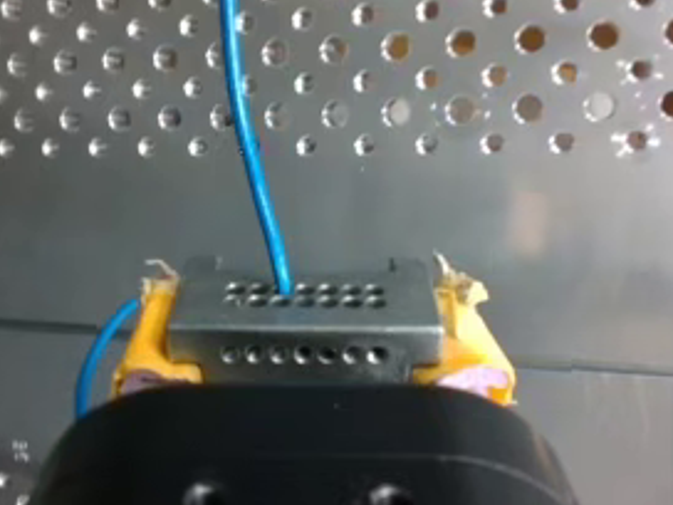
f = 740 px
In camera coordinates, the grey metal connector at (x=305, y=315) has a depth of 117 mm.
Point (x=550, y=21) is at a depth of 232 mm.
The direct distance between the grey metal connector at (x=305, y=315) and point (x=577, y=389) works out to 160 mm.
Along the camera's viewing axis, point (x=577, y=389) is 249 mm out.
